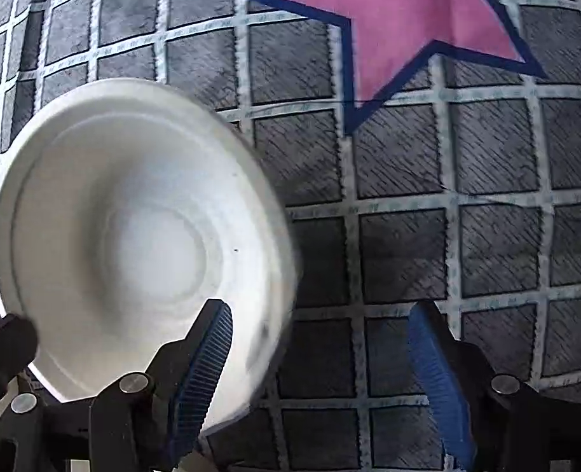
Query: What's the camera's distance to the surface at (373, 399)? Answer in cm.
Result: approximately 13.9cm
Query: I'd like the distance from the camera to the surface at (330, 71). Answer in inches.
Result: approximately 5.1in
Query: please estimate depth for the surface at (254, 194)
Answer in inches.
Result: approximately 3.8in
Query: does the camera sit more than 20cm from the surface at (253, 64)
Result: no
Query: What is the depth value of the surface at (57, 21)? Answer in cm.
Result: approximately 14.8cm
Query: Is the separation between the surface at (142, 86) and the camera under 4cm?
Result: no
